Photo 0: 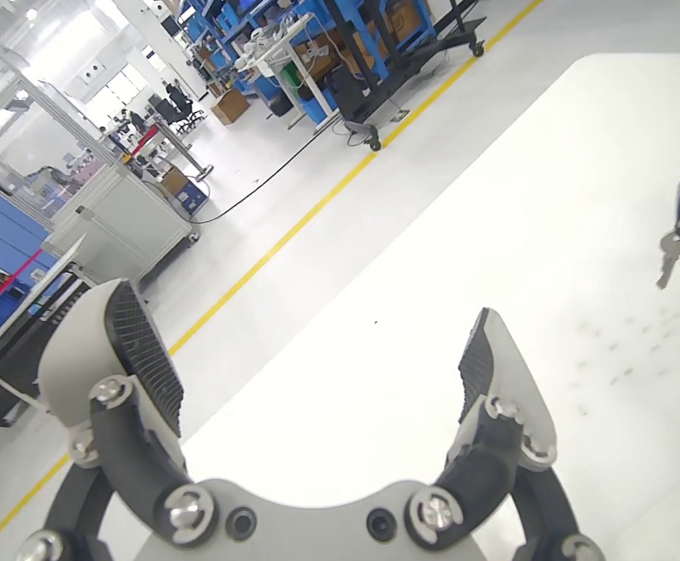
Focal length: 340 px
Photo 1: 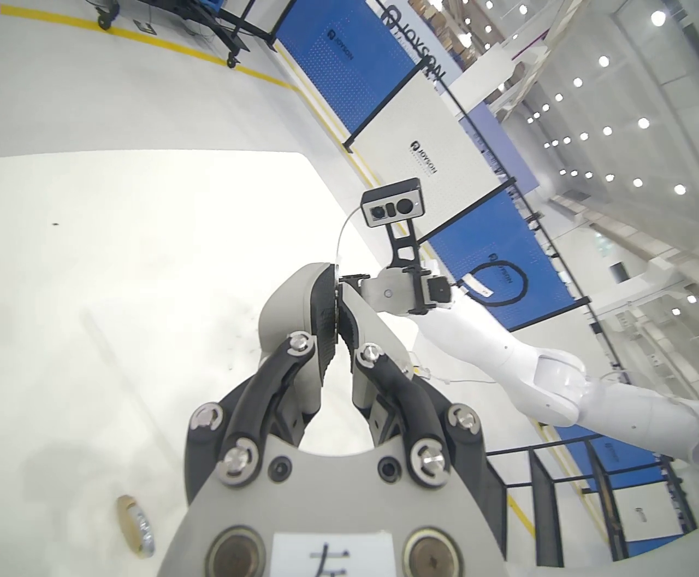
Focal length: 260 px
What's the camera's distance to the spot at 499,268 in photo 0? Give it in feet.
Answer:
Around 1.3 ft.
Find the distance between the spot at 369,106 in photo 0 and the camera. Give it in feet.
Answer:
Around 7.4 ft.
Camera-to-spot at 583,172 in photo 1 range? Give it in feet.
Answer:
Around 17.5 ft.
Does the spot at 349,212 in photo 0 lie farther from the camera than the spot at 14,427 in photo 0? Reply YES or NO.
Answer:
NO.
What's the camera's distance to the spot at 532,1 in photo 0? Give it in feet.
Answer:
Around 7.3 ft.
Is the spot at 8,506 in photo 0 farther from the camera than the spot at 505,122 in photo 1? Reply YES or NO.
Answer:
NO.
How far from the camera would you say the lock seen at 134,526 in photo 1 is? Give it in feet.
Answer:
Around 0.6 ft.
